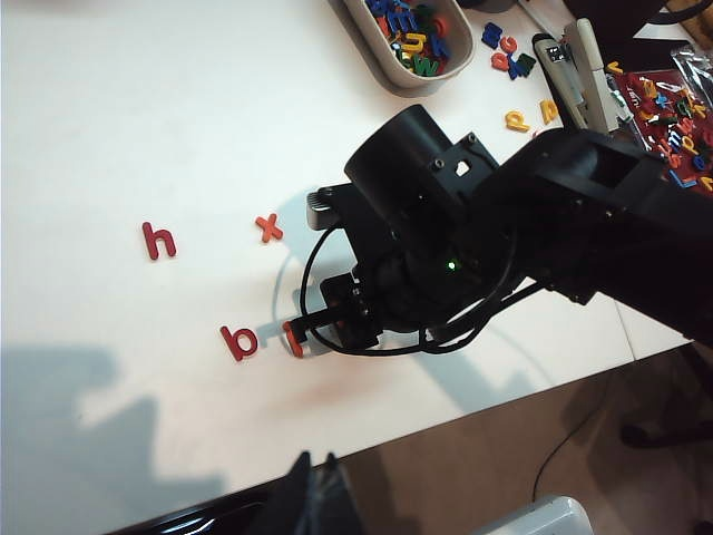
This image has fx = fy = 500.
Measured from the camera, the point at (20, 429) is 13.9 inches away.
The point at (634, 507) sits 59.1 inches from the camera.
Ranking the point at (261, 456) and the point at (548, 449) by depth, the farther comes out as the point at (548, 449).
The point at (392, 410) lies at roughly 18.3 inches from the camera.
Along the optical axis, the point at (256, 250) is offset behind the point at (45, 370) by 3.4 inches.
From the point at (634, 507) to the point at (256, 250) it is 61.2 inches.
